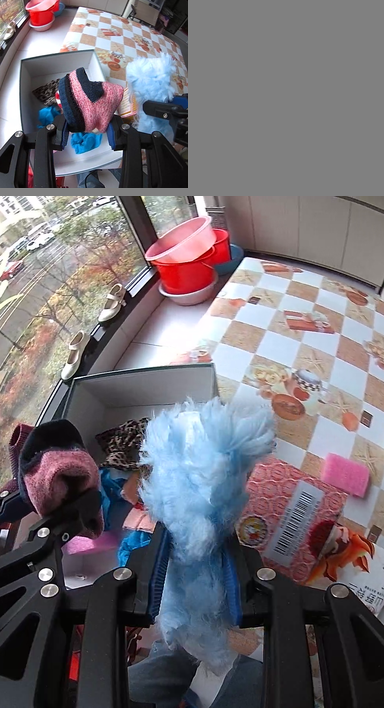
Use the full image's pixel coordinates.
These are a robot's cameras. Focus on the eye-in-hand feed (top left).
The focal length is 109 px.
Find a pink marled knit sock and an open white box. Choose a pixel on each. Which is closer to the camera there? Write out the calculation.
Pink marled knit sock: pixel (99, 100), depth ~ 8.2 cm
Open white box: pixel (58, 63), depth ~ 30.4 cm
Comparison: 8.2 < 30.4
Closer to the camera: pink marled knit sock
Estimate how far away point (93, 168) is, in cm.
16.0
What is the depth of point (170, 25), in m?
1.575
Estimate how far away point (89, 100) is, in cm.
8.1
